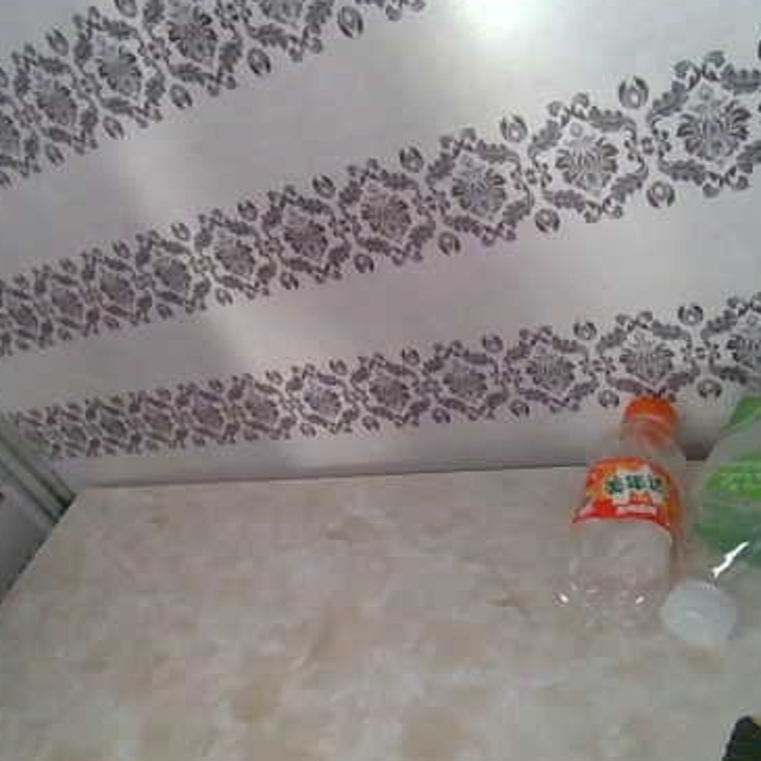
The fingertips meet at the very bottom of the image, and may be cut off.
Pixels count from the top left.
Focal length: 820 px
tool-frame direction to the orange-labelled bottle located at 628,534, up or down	down
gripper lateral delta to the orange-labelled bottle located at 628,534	163 mm right
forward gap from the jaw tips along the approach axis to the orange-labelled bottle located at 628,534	297 mm
